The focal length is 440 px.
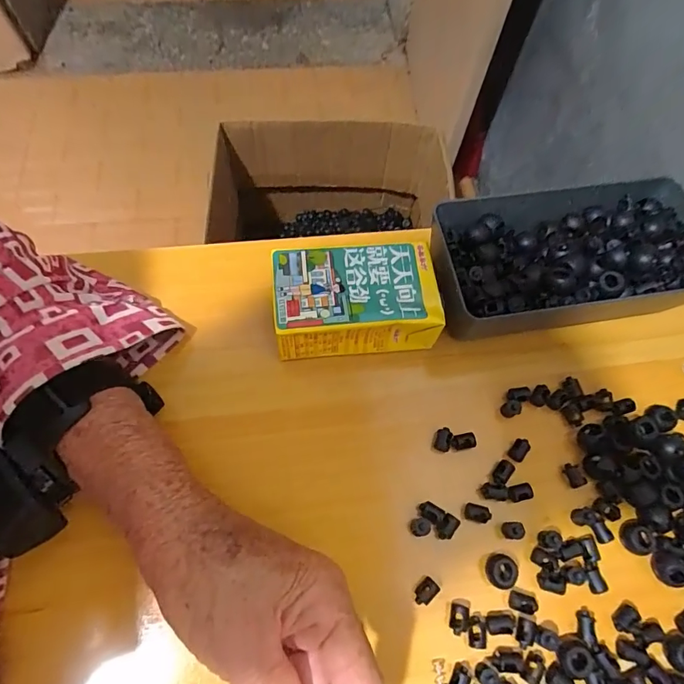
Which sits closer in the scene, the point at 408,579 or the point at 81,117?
the point at 408,579

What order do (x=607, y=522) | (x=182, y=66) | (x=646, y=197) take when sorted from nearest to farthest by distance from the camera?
(x=607, y=522)
(x=646, y=197)
(x=182, y=66)

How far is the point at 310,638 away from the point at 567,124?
0.79 metres

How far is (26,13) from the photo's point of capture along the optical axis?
929mm

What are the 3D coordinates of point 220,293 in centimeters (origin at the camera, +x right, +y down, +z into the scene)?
(-8.8, -3.6, 32.3)

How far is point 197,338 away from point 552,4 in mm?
835

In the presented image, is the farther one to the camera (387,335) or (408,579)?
(387,335)

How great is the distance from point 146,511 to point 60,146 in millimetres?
1093

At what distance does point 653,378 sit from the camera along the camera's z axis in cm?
31.7

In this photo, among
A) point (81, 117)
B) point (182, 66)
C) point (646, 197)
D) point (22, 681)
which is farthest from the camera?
point (182, 66)

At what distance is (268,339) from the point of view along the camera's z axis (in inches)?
12.01

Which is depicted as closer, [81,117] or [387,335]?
[387,335]

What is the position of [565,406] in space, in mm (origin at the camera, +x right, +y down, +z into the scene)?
(149, 43, 295)

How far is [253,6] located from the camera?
125.0 centimetres

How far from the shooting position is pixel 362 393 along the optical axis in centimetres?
30.0

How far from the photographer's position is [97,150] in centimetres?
103.7

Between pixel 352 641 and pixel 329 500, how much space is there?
8.8cm

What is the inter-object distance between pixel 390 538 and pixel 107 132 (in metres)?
1.16

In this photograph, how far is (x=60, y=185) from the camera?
1024 millimetres

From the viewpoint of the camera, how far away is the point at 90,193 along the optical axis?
3.421ft

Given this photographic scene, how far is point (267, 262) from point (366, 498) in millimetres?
178

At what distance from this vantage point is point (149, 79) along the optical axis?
1.09 m

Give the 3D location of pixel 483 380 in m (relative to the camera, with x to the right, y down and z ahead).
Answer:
(0.098, 0.027, 0.307)
